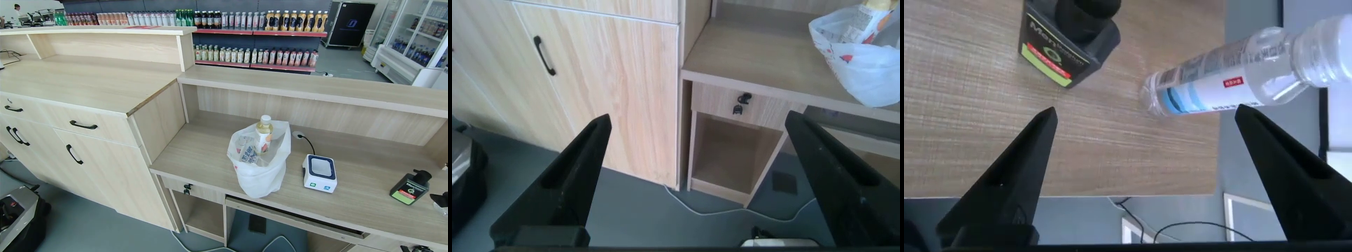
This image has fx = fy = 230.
**How far is the open cubby near column 733, row 157 from where the picture was taken?**
98.8 cm

**Which one is deeper in the image, pixel column 654, row 147 or the cupboard door near column 603, row 83?**
pixel column 654, row 147

**Say whether pixel column 522, row 35 sits closer to the lens than pixel column 877, row 17 does.**
no

**Can you estimate how far the cupboard door near column 603, row 83 is from pixel column 799, row 174?**
93.0 cm

**What's the depth to pixel column 799, row 174?**
104.8 cm

**Find the distance between pixel column 656, row 86 and the camera.**
59.3 cm

**depth from camera for pixel column 629, row 104**
66.7 cm

**In this photo, does pixel column 523, row 88 lie less than 31 cm from the point the shot was taken from?**
no

